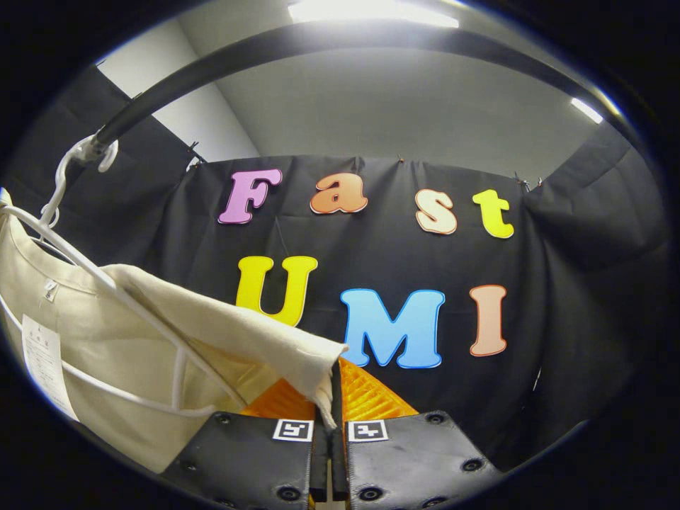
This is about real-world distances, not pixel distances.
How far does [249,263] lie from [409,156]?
2095mm

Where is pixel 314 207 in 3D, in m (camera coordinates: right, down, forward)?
(-0.101, -0.217, 0.902)

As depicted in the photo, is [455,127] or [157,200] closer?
[157,200]

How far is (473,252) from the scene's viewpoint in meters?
0.80

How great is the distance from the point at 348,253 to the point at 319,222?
0.610ft

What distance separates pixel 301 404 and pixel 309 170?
3.567 feet

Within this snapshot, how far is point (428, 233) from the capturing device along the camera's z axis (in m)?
0.84

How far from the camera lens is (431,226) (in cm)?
85.2

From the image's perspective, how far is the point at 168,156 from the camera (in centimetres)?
105.0

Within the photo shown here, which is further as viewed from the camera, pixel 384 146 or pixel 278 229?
pixel 384 146

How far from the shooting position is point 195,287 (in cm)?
78.3

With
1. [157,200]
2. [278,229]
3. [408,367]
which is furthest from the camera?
[157,200]

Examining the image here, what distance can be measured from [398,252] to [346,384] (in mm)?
733

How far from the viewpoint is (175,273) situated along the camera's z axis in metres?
0.83

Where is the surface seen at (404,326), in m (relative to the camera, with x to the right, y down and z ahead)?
(0.211, 0.264, 0.687)

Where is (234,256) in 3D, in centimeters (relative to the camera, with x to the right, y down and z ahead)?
(-41.7, 0.6, 83.5)

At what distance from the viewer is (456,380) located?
60.2 centimetres

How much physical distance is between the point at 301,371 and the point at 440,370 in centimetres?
73.9

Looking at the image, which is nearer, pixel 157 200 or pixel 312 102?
pixel 157 200

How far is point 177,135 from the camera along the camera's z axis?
3.538 ft

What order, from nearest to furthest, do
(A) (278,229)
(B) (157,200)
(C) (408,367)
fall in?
(C) (408,367) → (A) (278,229) → (B) (157,200)

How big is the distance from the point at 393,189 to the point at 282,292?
663mm

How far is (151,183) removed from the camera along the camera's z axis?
0.97 m
